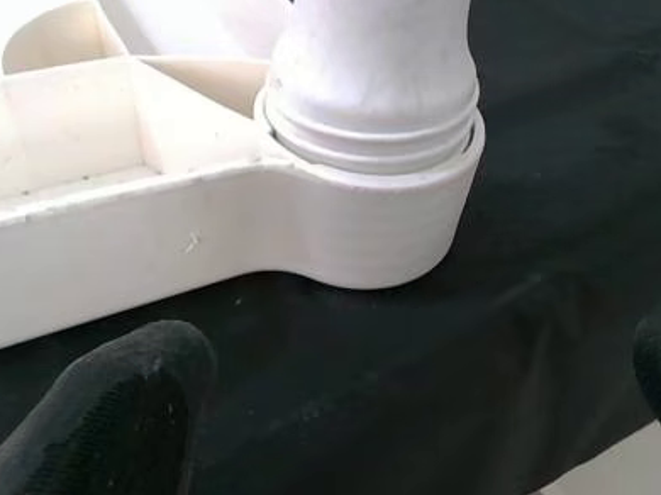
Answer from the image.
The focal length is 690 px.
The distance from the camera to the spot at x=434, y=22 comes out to one hundred thirty-eight millimetres.
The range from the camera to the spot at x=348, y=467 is one hundred fifty-four millimetres.
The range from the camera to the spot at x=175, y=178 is one hundred forty-one millimetres.
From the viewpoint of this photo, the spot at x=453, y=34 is one hundred forty-three millimetres away.
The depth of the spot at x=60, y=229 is one hundred thirty-five millimetres.
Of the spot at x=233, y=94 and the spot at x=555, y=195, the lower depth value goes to the spot at x=233, y=94.
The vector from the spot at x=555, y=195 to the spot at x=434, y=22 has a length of ninety-two millimetres.
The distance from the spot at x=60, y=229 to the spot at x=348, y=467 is seventy-nine millimetres.
